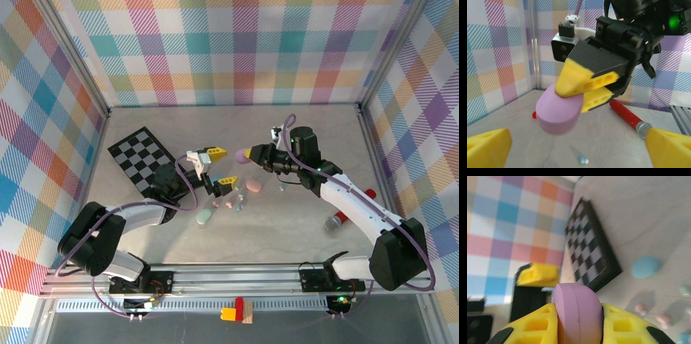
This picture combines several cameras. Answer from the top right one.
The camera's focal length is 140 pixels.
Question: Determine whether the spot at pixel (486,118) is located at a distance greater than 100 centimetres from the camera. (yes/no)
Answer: No.

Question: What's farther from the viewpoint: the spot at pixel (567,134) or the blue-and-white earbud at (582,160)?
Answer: The spot at pixel (567,134).

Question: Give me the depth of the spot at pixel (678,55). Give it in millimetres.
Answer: 584 millimetres.

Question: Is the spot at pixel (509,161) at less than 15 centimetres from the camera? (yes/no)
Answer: No.

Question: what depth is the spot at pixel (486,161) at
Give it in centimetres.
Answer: 6.8 centimetres.

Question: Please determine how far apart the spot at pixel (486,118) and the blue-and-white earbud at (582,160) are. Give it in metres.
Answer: 0.413 metres.

